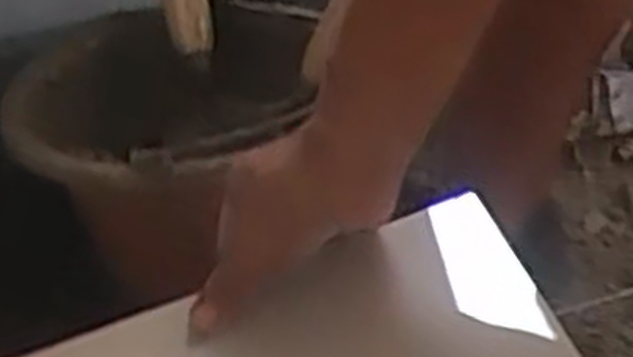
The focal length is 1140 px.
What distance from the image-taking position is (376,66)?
21.40 inches

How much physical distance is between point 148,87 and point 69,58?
0.061 meters

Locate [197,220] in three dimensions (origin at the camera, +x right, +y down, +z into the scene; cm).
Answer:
(-8.5, 3.1, 83.4)

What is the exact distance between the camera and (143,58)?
90.3cm

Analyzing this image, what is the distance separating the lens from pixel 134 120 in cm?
88.3

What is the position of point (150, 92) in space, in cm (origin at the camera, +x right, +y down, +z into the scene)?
(-12.7, -6.6, 89.8)

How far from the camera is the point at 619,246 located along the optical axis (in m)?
0.867

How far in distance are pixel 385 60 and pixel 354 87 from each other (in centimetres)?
2.0

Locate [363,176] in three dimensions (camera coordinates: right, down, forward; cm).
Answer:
(2.3, -0.1, 56.4)

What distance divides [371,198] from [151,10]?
0.414 m

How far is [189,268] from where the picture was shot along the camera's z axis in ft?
2.739

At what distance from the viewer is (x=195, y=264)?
2.752 ft

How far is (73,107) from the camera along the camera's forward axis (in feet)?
2.810

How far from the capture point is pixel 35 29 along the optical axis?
871 mm

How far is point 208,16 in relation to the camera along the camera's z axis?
2.885ft
